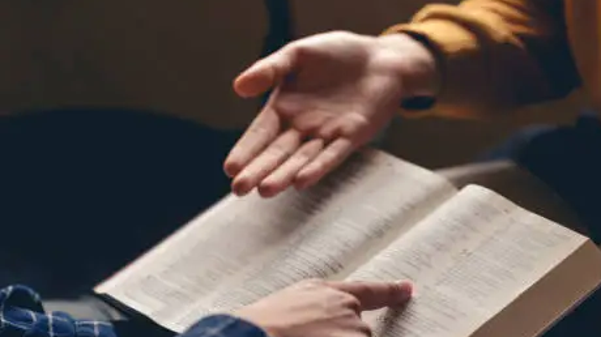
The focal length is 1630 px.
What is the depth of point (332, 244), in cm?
97.8
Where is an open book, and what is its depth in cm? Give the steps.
Location: (382, 240)
Edges: (103, 284), (597, 288)
Size in the image = sqrt((597 - 103)^2 + (288 - 284)^2) = 494 px
Real size: about 29.0 cm
Distance from the camera = focal length * real size / size in the image = 1630 * 29.0 / 494 = 95.7 cm
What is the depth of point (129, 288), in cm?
97.3
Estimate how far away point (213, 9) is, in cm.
142.8
